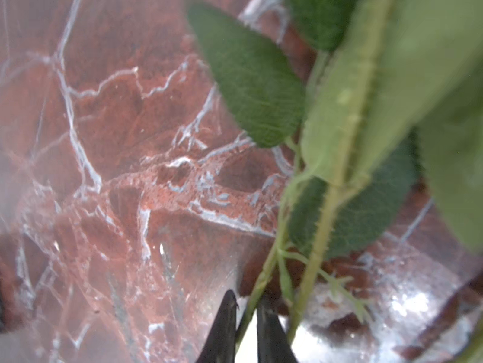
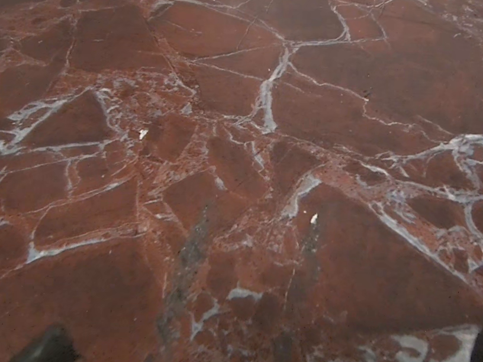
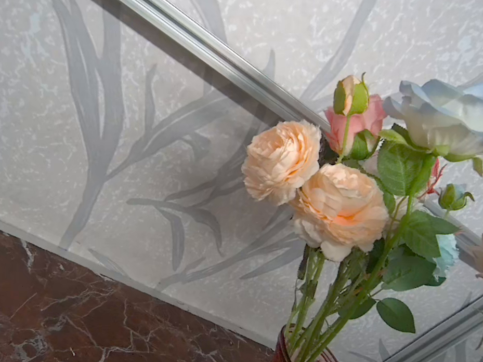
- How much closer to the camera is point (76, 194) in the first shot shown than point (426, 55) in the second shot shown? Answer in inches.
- 5.4 in
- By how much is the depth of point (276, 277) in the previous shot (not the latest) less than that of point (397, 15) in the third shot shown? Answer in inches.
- 14.0 in
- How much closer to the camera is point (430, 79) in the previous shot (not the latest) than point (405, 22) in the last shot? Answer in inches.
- 11.3 in
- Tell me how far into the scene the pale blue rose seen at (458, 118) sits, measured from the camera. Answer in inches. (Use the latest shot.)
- about 12.1 in
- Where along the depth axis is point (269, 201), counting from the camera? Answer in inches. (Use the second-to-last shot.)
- about 8.2 in
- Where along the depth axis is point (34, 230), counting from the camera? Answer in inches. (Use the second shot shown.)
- about 7.6 in
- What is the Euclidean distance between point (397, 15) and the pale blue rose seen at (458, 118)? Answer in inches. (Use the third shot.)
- about 11.4 in
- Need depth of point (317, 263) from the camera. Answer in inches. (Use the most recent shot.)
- about 14.6 in
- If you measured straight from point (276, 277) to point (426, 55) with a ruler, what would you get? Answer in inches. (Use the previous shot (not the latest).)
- about 7.8 in
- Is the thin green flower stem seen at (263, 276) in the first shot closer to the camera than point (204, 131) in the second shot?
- yes
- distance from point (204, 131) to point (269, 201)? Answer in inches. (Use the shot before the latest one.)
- about 2.2 in
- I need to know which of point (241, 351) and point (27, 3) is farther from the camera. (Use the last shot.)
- point (241, 351)
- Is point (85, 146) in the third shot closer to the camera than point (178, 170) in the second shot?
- no
